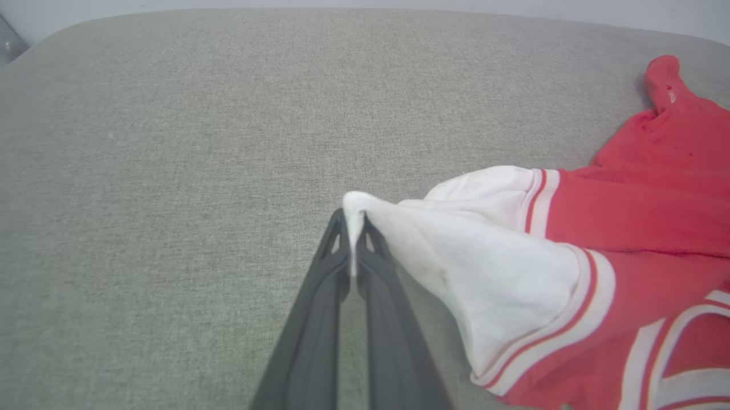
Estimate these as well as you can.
Looking at this photo, would you say pixel (653, 39) is nearer to the camera than pixel (645, 241)? Write 1 for yes and 0 for no.
=> 0
For this image, determine the depth of pixel (197, 72). Round it.
=> 10 inches
Camera-to-pixel (455, 136) range? Round it.
=> 8 inches
distance camera pixel (133, 285)
Round it.
=> 5 inches
Quick one: depth of pixel (307, 115)? Round it.
=> 8 inches
